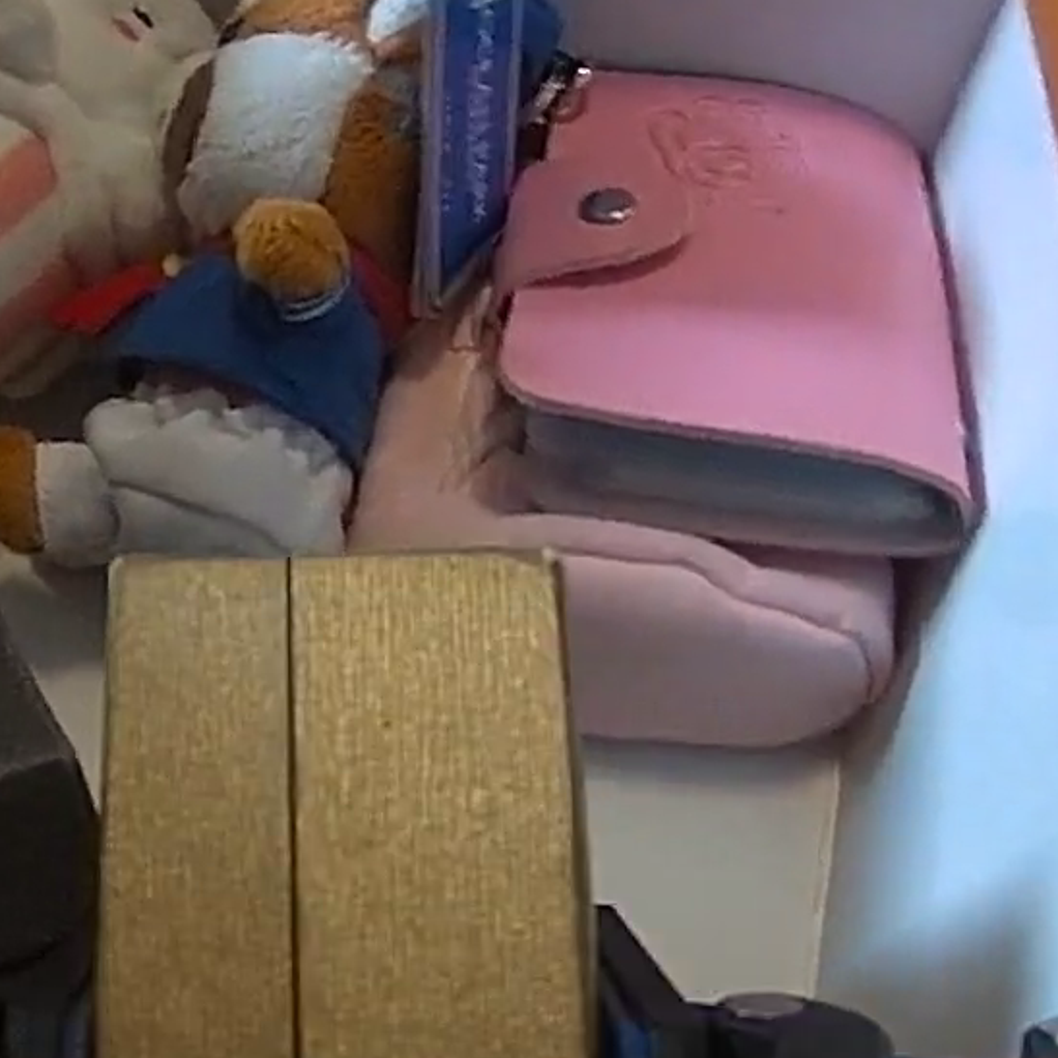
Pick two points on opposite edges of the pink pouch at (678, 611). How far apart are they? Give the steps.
Real size ≈ 9.1 cm
Endpoints: (380, 423), (848, 718)
Size in pixels = √((848 − 380)² + (718 − 423)²) = 553 px
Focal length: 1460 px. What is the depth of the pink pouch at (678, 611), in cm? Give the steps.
Depth = focal length × real size ÷ size in pixels = 1460 × 9.1 ÷ 553 = 24.0 cm
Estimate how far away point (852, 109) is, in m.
0.262
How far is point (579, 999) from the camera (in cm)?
11.2
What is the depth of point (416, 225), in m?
0.227
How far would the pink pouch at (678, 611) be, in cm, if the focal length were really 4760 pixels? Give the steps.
Depth = focal length × real size ÷ size in pixels = 4760 × 9.1 ÷ 553 = 78.3 cm
